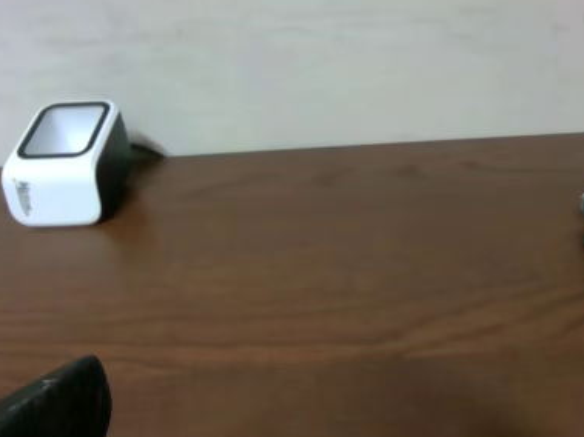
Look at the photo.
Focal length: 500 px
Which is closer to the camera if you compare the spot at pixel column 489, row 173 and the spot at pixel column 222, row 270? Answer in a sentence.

I'd say the spot at pixel column 222, row 270.

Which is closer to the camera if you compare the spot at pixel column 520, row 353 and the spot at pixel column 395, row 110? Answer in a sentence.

I'd say the spot at pixel column 520, row 353.

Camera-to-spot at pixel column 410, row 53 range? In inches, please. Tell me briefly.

Close to 21.3 in.

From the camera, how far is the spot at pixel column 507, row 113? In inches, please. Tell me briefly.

Around 22.3 in.

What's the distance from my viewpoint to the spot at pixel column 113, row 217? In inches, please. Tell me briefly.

19.9 in from the camera.

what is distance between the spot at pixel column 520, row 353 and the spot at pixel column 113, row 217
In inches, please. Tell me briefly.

Around 15.2 in.

